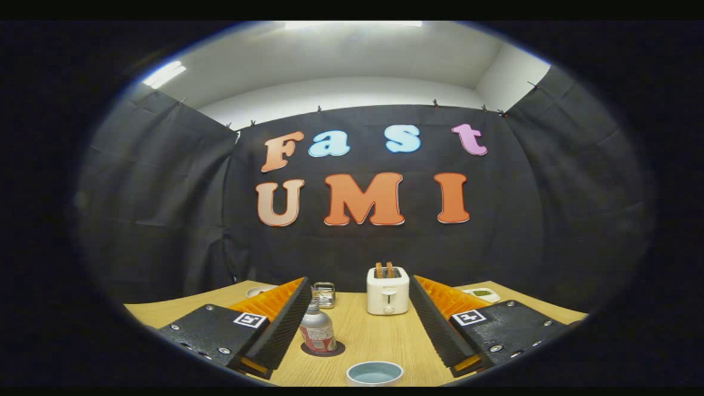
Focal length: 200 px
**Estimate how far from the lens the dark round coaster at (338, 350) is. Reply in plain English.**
The dark round coaster at (338, 350) lies at roughly 0.320 m from the camera.

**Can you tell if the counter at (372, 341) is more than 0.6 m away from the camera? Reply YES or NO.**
NO

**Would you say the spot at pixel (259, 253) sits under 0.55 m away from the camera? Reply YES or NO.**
NO

